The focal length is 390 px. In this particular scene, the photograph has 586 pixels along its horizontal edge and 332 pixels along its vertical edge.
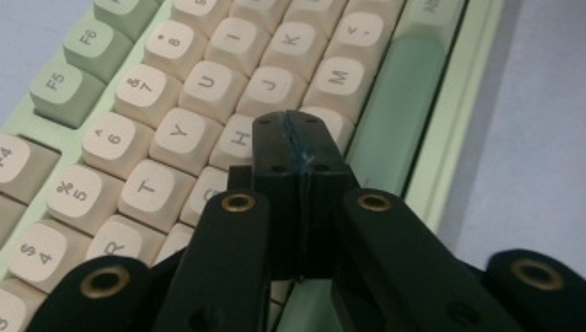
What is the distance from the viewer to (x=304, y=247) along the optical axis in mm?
84

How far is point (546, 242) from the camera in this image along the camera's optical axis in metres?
0.119

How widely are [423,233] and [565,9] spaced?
0.138 meters

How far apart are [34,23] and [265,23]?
0.140 meters

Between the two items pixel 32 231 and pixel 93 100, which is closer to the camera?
pixel 32 231

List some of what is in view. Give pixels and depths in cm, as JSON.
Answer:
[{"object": "green space bar", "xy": [398, 98], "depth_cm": 11.4}]

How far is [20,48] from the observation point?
0.184m

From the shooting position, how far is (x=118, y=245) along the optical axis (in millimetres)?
101

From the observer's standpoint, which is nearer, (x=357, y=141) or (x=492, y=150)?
(x=357, y=141)

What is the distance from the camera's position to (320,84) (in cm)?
11.7

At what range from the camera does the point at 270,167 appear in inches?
3.25

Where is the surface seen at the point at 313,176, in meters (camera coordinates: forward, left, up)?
(0.079, -0.004, -0.002)

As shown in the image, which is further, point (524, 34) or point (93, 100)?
point (524, 34)

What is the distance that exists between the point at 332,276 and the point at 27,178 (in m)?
0.094

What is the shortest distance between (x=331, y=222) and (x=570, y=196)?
0.289 feet

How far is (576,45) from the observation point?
0.146 meters

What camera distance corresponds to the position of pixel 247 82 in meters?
0.125

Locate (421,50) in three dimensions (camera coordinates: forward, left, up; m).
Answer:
(0.119, -0.039, 0.035)
